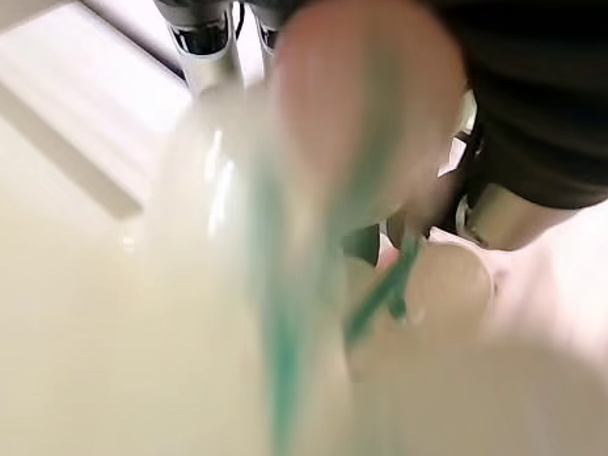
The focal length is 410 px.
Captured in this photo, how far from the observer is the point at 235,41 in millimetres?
107

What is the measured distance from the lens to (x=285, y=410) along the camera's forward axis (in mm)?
150

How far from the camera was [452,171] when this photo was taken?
0.307ft

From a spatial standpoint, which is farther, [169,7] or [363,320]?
[363,320]

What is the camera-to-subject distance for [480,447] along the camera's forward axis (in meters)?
0.15

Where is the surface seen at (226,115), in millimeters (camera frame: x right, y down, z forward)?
(-33, -47, 174)

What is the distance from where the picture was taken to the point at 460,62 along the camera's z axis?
0.07 m

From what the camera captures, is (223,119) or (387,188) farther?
(223,119)

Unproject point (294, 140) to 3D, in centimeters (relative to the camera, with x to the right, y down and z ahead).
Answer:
(-0.2, -1.8, 8.5)

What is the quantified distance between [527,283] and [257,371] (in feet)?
0.40

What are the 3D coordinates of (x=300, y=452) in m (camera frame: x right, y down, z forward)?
(-0.001, 0.078, 0.145)

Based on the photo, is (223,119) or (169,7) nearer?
(169,7)

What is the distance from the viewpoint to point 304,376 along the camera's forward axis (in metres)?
0.15

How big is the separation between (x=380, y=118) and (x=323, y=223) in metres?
0.07

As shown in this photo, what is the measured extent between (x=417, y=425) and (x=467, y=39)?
14.0 cm

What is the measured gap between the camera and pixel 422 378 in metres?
0.16

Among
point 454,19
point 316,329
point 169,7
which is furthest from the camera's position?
point 316,329

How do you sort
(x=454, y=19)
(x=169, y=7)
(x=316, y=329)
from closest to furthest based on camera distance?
(x=454, y=19) < (x=169, y=7) < (x=316, y=329)

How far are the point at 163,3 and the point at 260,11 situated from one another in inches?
0.84

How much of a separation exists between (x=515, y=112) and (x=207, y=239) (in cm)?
13.2

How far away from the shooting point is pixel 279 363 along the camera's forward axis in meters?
0.15

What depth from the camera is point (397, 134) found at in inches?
3.15
